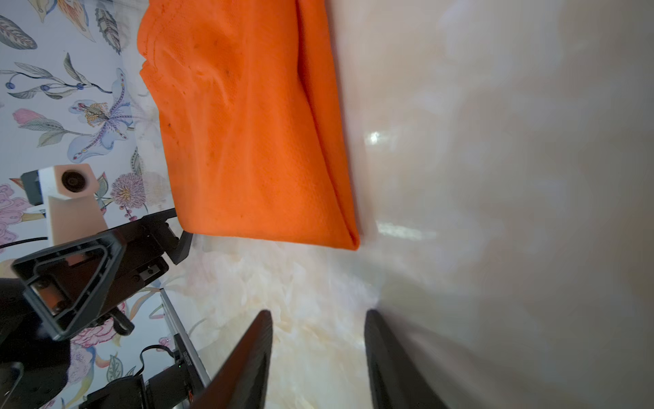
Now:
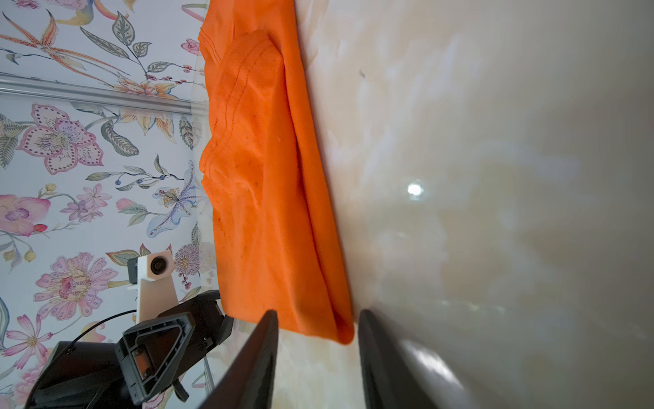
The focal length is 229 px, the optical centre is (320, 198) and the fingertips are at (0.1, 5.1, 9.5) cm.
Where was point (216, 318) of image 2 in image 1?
[171, 240]
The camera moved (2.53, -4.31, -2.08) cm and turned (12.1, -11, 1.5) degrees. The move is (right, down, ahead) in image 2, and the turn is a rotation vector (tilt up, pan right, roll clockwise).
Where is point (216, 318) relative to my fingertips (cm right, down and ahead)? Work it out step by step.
In image 1: (171, 240)
Lens distortion: small, but non-square pixels can throw off triangulation
Depth ≈ 29.1 cm
Right of the camera ≈ -13.2 cm
Down from the camera ≈ 14.3 cm
From the fingertips = (right, down, depth) - fingertips = (-13.2, 14.3, 29.1) - (0.1, 5.1, 9.5) = (-13.3, 9.2, 19.6) cm
Between the fingers? no
